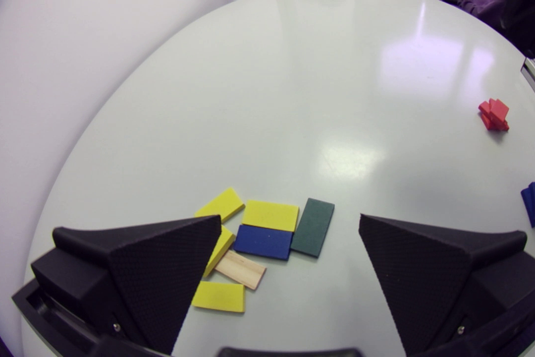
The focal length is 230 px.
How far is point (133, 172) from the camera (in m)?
0.227
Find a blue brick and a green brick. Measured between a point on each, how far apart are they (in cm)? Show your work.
Blue brick: pixel (264, 242), depth ≈ 15.6 cm
Green brick: pixel (310, 233), depth ≈ 15.5 cm
Offset in the image plane ≈ 3.4 cm
Depth offset = 15.6 − 15.5 = 0.1 cm
Total distance = √(offset in the image plane² + depth offset²) = √(3.4² + 0.1²) = 3.4 cm
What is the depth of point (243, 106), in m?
0.254
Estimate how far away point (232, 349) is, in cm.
11.5
